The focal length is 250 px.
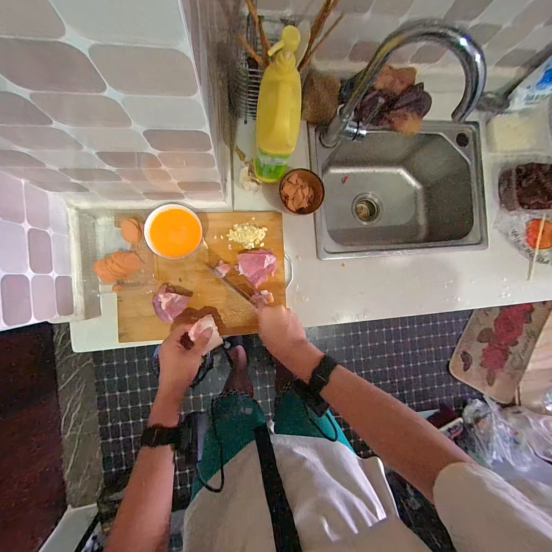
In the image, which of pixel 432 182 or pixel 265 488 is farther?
pixel 432 182

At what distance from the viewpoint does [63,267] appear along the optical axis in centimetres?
46.9

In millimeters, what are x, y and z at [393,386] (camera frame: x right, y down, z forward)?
(668, 625, 1426)

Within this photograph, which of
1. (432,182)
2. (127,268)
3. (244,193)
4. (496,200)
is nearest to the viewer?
(127,268)

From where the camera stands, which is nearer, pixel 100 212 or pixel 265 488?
pixel 265 488

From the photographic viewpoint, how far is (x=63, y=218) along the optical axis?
478 mm

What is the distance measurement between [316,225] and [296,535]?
21.64 inches

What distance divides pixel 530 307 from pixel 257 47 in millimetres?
1985

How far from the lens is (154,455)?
368 mm

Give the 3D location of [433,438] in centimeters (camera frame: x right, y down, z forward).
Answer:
(20.1, 20.8, 32.1)

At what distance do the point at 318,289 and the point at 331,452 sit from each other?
13.79 inches

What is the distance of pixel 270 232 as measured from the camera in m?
0.588

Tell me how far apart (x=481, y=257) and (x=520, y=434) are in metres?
1.359

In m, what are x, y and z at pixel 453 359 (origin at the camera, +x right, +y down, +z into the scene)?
(1.068, 0.504, 1.513)

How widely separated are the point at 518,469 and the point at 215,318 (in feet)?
5.662

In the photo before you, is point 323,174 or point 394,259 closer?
point 394,259

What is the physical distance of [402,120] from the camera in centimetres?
60.3

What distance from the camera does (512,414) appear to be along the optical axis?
4.584ft

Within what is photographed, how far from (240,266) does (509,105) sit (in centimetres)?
81.6

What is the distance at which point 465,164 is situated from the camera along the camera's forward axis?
0.695 metres

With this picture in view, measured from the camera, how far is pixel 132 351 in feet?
1.579

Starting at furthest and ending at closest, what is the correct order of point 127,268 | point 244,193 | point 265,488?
point 244,193
point 127,268
point 265,488

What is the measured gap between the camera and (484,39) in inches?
20.82
